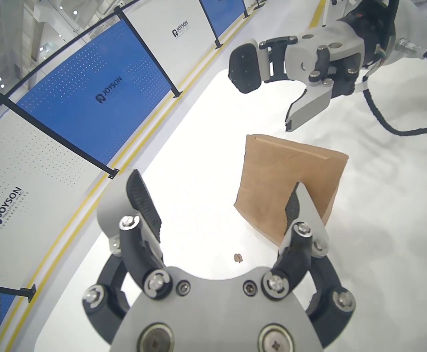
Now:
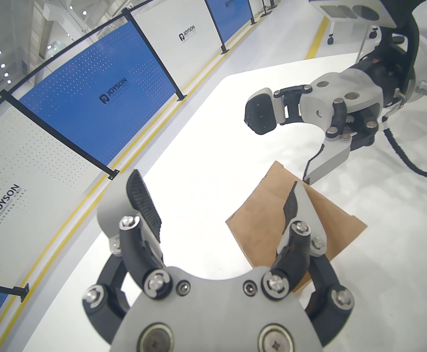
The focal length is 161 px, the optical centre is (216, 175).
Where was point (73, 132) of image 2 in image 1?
[72, 133]
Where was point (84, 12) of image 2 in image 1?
[75, 12]
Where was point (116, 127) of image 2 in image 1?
[114, 126]
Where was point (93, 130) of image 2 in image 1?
[91, 130]
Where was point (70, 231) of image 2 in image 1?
[73, 231]
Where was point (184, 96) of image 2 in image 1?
[180, 92]
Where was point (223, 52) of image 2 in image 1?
[217, 46]
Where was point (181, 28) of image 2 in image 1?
[174, 24]
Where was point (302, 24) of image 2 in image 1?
[295, 16]
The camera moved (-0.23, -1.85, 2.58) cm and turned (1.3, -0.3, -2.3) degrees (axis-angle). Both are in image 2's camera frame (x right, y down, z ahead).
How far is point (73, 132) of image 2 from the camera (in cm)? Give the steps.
Match in image 1: (72, 133)
Lens distortion: too large to triangulate
Depth: about 149.8 cm
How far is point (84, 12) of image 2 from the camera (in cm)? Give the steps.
Match in image 1: (75, 12)
Lens distortion: too large to triangulate
Depth: about 174.7 cm
